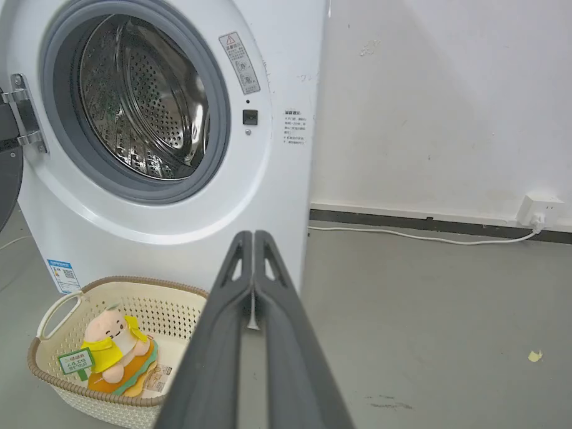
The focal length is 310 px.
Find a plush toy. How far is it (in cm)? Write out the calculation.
Location: (123, 348)
Opposite edges: (83, 338), (148, 368)
Size in pixels = sqrt((148 - 83)^2 + (368 - 338)^2) = 72 px
Actual size: about 13.2 cm
Depth = focal length * actual size / size in pixels = 310 * 13.2 / 72 = 56.8 cm
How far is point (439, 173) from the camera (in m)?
0.91
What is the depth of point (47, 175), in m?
0.60
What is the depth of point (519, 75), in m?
0.75
